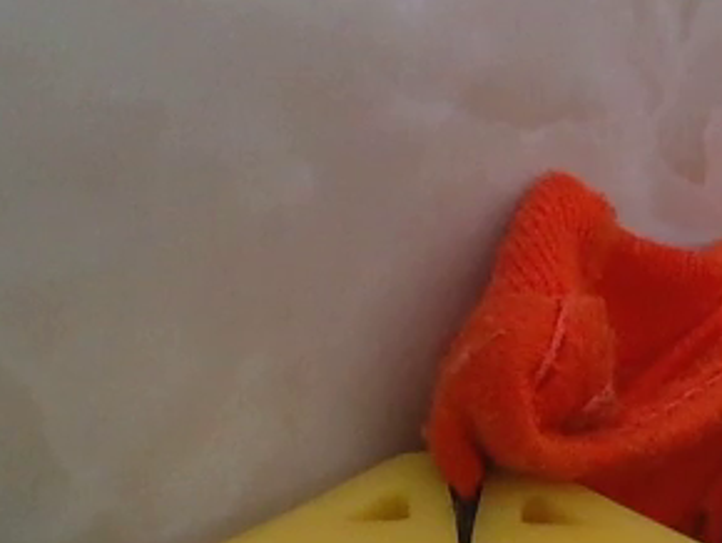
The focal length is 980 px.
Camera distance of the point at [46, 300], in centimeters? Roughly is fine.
Roughly 7cm from the viewpoint.
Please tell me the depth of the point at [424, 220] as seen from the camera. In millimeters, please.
Around 92mm.
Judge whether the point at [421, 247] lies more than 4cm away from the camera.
Yep
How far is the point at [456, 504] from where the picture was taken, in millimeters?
The depth is 85mm.
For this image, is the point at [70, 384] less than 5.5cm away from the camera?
Nope
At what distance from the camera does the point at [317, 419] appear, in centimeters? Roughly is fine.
9cm, roughly.
